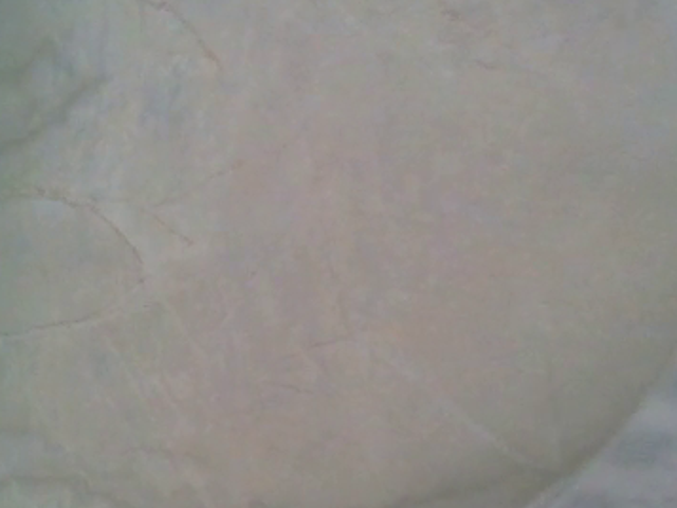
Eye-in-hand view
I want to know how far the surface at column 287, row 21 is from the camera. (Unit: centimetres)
18.6 centimetres
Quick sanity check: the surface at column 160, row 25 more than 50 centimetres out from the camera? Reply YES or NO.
NO
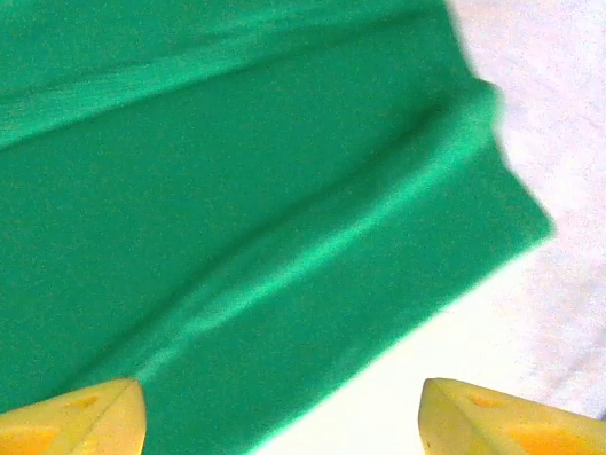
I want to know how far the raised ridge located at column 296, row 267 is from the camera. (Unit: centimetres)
18.5 centimetres
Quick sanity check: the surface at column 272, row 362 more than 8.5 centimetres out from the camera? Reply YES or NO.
YES
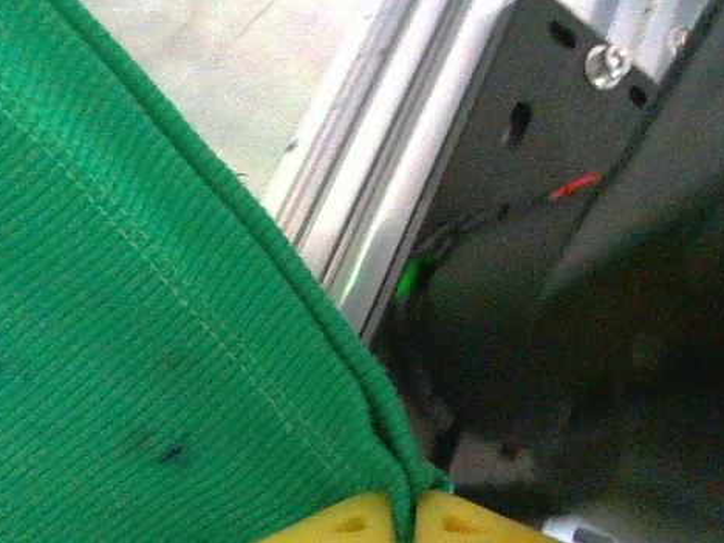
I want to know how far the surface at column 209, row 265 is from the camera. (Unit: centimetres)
11.3 centimetres
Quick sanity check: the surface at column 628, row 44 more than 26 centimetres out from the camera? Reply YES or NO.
NO
